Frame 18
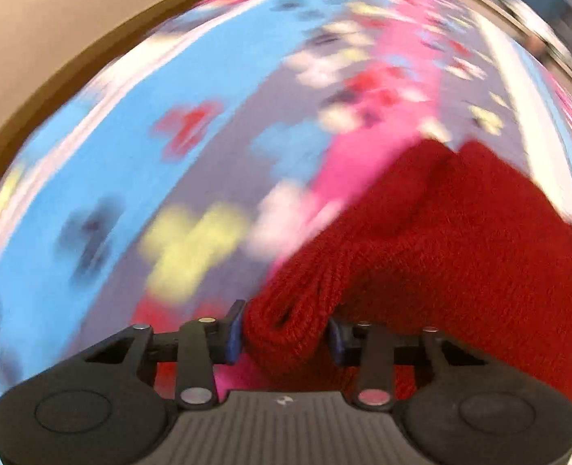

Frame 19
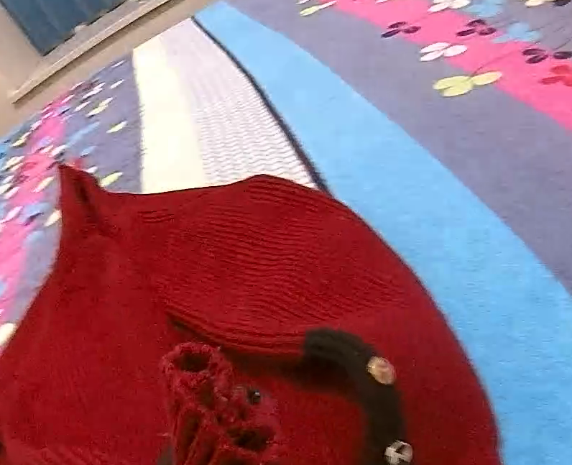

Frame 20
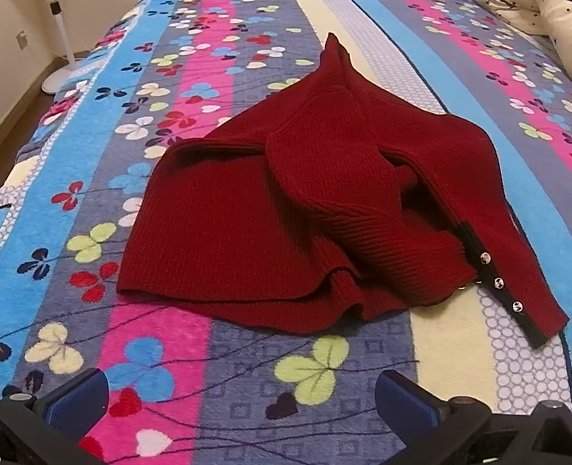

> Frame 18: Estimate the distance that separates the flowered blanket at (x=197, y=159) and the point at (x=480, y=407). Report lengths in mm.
246 mm
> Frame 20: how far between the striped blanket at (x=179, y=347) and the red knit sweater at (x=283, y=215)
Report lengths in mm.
207 mm
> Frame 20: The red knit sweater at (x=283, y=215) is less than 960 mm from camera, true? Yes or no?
Yes
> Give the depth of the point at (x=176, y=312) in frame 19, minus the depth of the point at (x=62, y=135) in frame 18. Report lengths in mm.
195 mm
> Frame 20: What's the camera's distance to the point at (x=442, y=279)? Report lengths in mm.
424 mm
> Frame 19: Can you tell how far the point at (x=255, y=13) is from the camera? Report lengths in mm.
1242 mm
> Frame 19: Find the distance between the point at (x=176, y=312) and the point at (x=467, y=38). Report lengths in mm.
552 mm
